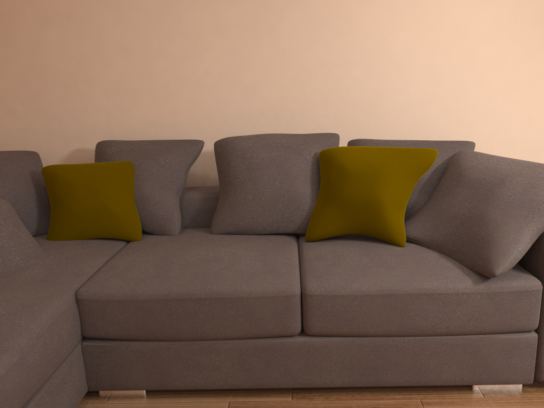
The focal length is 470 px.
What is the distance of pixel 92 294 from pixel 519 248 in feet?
5.99

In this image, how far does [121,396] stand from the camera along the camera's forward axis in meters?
2.21

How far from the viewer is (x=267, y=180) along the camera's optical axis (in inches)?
106

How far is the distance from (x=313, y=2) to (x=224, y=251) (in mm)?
1783

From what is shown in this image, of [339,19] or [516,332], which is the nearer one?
[516,332]

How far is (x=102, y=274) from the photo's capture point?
7.32 feet

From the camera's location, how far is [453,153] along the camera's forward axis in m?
2.60

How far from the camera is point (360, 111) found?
325 cm

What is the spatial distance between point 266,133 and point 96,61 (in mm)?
1259

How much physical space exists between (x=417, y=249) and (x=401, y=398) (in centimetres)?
69

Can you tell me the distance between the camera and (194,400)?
7.11 feet

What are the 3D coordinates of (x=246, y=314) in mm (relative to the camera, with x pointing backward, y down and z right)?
(-2045, 481, -112)

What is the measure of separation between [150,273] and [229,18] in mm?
1844

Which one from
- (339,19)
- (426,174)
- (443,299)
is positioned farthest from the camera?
(339,19)

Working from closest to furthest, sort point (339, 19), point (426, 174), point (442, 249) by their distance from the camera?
point (442, 249)
point (426, 174)
point (339, 19)

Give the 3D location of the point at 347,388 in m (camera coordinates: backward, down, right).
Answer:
(-2.20, 0.86, 0.35)

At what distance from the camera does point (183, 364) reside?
2123mm

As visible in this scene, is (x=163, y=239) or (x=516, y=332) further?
(x=163, y=239)

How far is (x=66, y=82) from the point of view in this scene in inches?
129

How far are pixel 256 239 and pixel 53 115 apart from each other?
5.94 ft

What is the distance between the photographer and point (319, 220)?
2552 millimetres

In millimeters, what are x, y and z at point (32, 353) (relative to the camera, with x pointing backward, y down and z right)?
(-1712, 541, -870)
